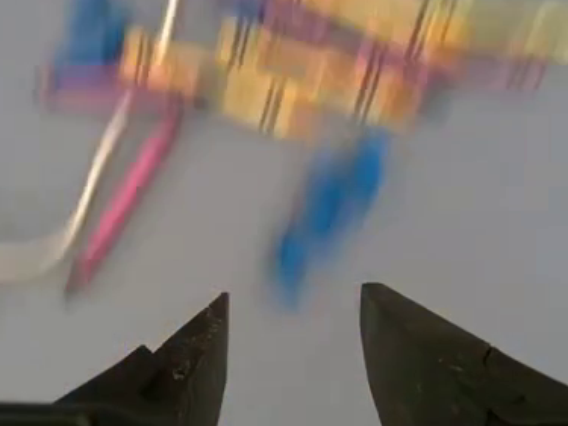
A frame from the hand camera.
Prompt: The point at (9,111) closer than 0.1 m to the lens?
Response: No

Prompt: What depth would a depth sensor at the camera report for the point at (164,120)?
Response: Approximately 0.217 m

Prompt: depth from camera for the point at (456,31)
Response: Approximately 0.230 m

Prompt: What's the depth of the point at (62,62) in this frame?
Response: Approximately 0.224 m

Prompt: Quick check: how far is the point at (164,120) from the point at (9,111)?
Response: Approximately 0.076 m

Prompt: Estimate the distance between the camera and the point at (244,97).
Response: Approximately 0.220 m

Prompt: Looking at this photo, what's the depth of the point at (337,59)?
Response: Approximately 0.222 m

